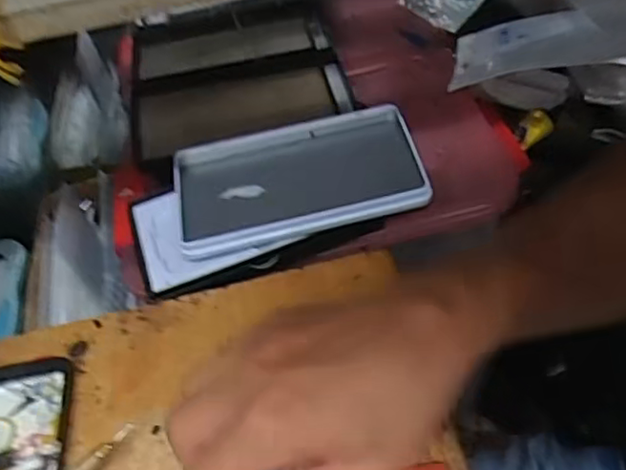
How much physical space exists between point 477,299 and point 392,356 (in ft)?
0.158

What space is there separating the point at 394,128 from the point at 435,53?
0.114 m

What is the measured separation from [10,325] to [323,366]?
0.381 m

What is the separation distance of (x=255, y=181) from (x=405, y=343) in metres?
0.248

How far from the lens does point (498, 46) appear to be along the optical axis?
521 millimetres

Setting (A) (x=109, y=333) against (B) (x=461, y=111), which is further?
(B) (x=461, y=111)

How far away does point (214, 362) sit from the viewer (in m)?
0.298

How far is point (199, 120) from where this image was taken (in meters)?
0.531

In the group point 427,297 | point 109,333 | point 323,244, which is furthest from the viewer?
point 323,244

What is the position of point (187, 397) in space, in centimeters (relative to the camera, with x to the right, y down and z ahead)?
(-5.8, 7.6, 29.6)

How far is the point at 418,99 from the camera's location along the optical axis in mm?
530

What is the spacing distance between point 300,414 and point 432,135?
1.046ft

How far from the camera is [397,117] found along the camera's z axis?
0.480 metres

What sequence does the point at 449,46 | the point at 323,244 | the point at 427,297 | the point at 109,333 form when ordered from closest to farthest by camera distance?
the point at 427,297, the point at 109,333, the point at 323,244, the point at 449,46

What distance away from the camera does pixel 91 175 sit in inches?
23.74

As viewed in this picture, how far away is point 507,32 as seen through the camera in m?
0.524

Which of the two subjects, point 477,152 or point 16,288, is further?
point 16,288

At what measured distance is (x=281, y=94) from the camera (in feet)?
1.782

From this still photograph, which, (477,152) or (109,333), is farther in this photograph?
(477,152)

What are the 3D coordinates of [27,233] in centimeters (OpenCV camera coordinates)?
(-29.5, -0.2, 66.6)

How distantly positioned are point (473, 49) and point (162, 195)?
292mm

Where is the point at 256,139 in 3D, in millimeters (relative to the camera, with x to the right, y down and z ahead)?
(-44, -73, 488)

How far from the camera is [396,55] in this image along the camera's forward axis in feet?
1.826
